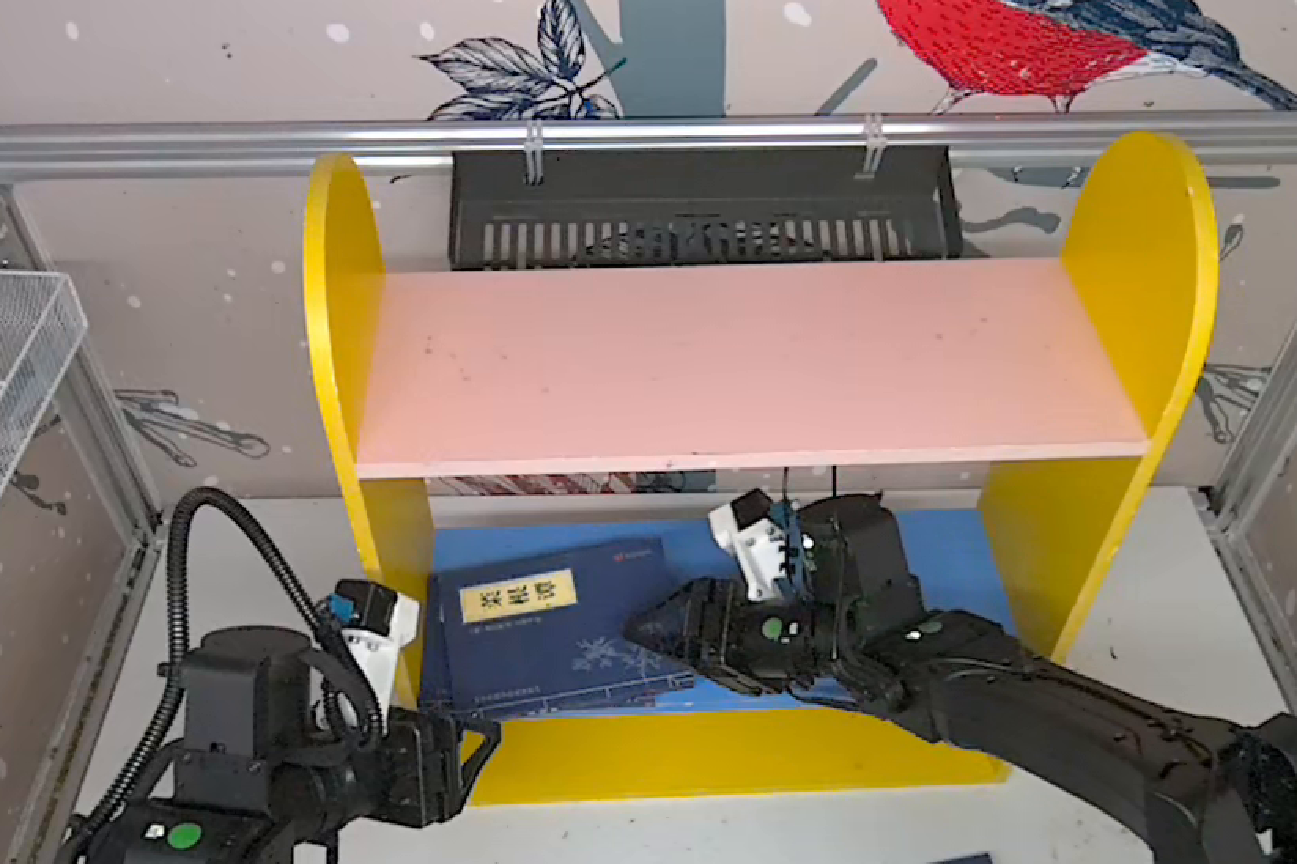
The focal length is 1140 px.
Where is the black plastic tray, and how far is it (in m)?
(551, 219), 0.955 m
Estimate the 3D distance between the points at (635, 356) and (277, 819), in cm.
37.2
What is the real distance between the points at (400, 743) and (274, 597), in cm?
11.3
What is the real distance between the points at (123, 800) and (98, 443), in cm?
70.2
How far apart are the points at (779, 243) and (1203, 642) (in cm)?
55.9
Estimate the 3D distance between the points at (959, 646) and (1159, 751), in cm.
16.2
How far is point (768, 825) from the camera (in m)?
0.984
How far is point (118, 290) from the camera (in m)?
1.070
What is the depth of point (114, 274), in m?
1.060
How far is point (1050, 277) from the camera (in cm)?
81.9
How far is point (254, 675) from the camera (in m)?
0.575
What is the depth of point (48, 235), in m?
1.014
